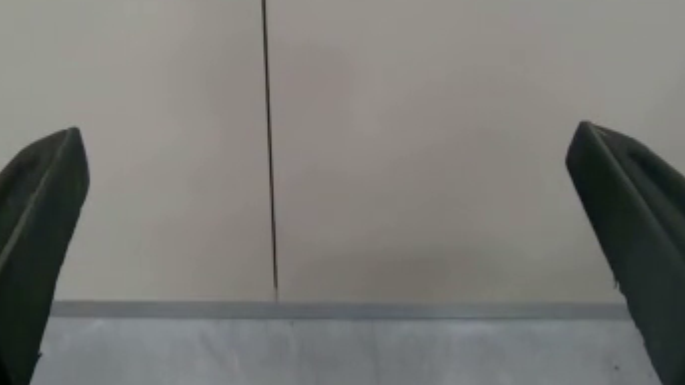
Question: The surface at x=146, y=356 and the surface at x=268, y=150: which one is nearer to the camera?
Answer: The surface at x=268, y=150

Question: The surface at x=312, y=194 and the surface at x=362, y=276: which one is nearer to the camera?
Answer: The surface at x=312, y=194

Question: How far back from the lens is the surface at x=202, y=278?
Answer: 718 mm

